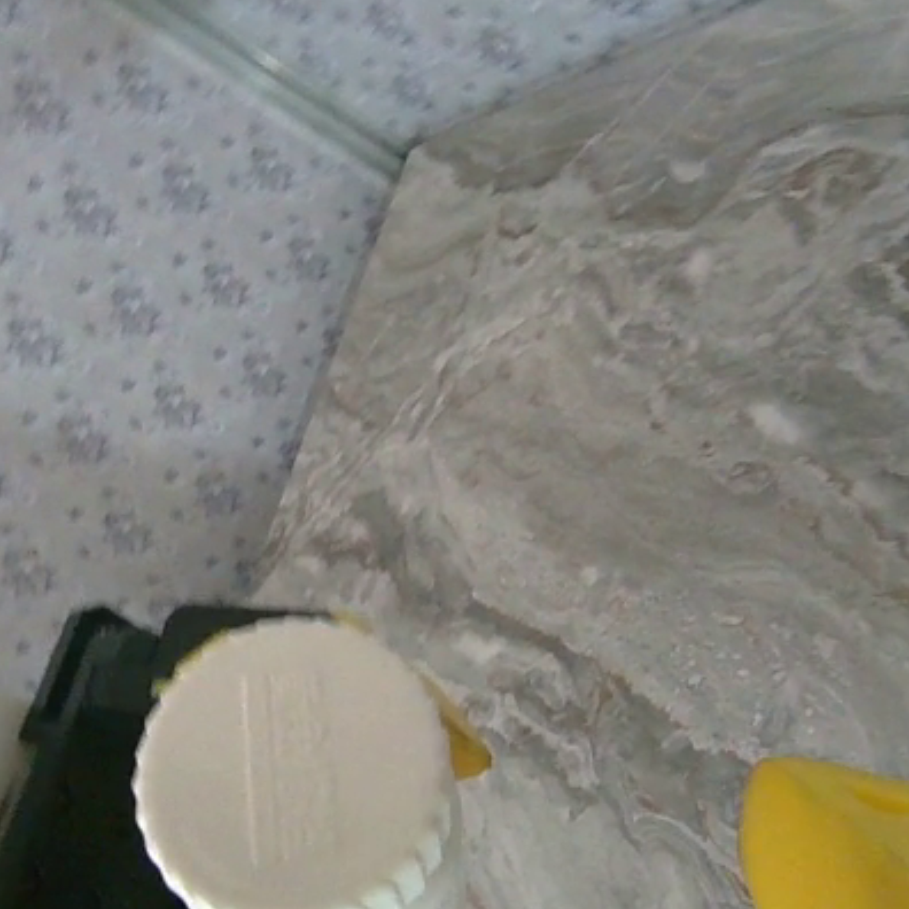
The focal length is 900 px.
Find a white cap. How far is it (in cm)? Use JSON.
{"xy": [297, 788], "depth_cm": 11.2}
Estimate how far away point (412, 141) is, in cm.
84.0
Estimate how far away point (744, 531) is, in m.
0.389
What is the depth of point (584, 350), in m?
0.517
